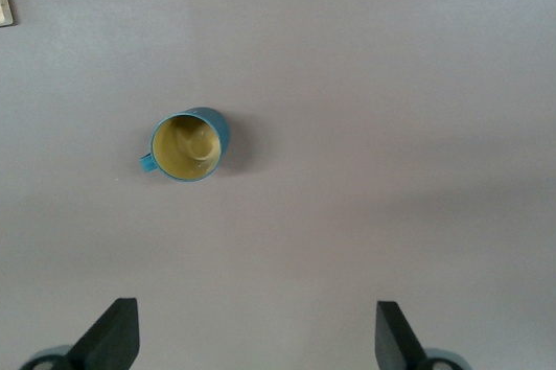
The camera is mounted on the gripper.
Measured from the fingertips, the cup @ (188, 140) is 42.1 centimeters away.
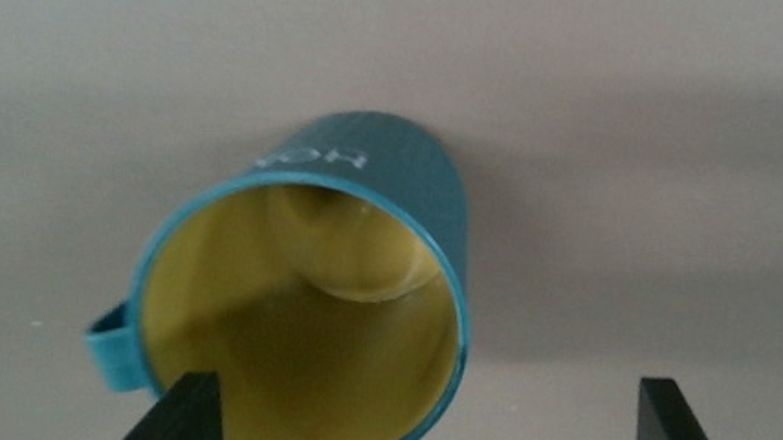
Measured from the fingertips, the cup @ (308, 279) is 11.7 centimeters away.
